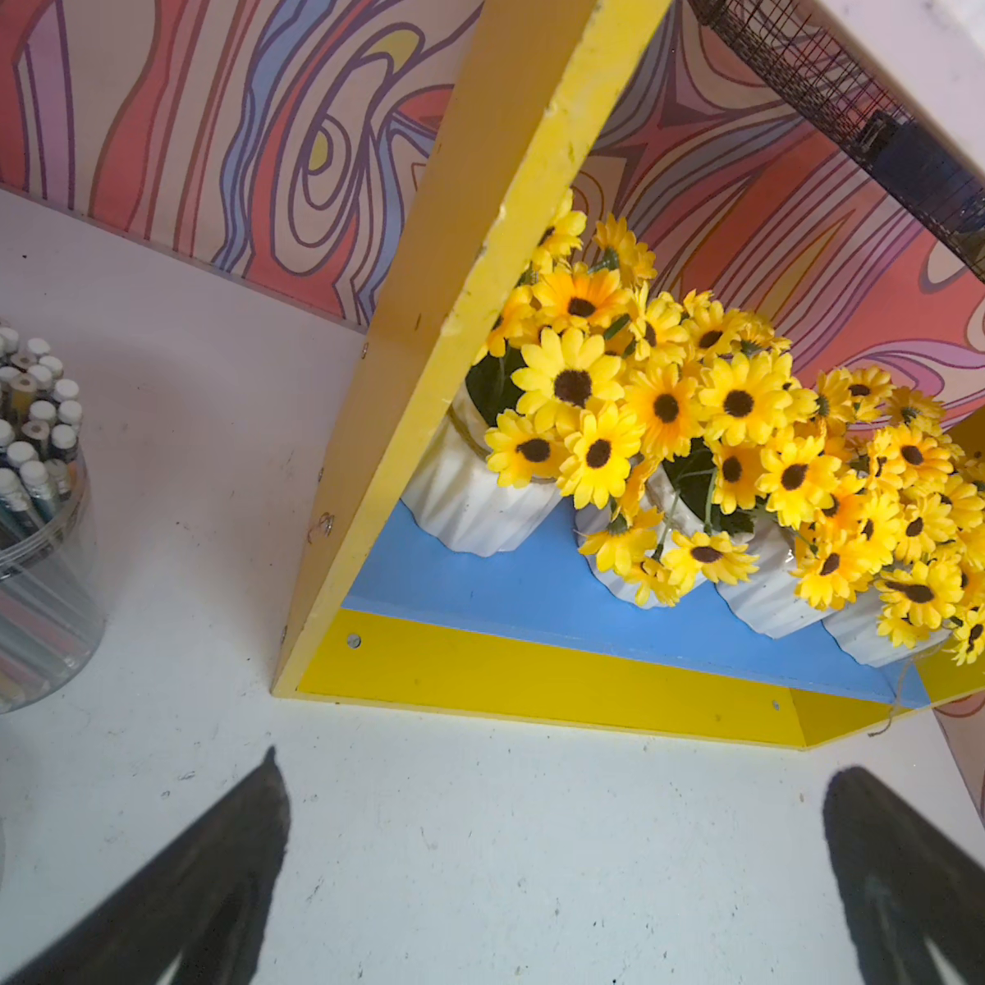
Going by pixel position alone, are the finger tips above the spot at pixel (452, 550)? No.
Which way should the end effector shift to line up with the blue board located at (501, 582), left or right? Left, as far as I can tell.
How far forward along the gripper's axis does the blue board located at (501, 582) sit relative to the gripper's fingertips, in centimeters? 19.3 cm along the approach axis.
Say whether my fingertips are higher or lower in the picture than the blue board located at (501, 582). In the picture, the fingertips appear lower than the blue board located at (501, 582).
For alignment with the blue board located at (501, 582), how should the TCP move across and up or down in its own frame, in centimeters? The gripper should go 2.9 cm to the left and 9.9 cm down.
